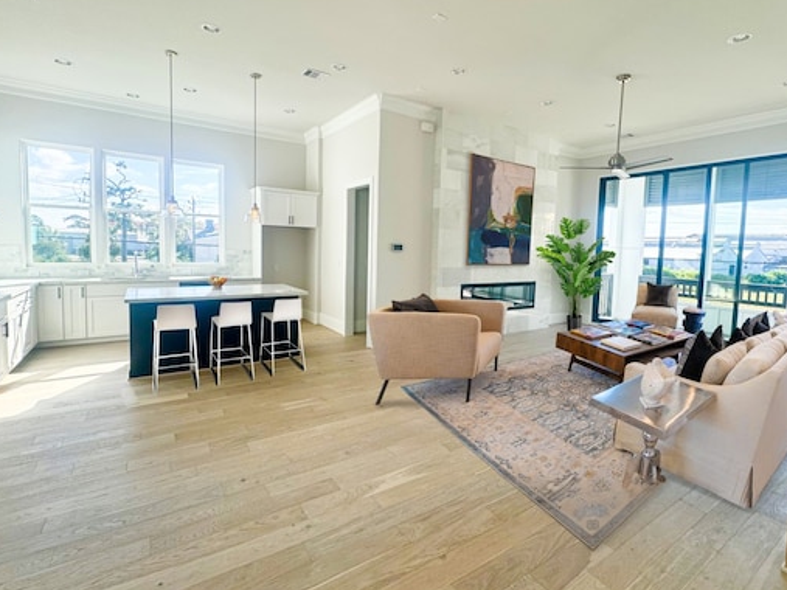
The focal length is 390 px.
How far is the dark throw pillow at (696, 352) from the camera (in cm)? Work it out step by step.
Edge pixels: (711, 336), (687, 379)
True size ≈ 32.3 cm
Apparent size = √((711 - 687)² + (379 - 336)²) = 49 px
Depth = focal length × true size / apparent size = 390 × 32.3 / 49 = 257.1 cm
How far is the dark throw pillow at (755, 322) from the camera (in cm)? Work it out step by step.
Edge pixels: (741, 331), (769, 319)
True size ≈ 24.8 cm
Apparent size = √((769 - 741)² + (331 - 319)²) = 30 px
Depth = focal length × true size / apparent size = 390 × 24.8 / 30 = 322.4 cm
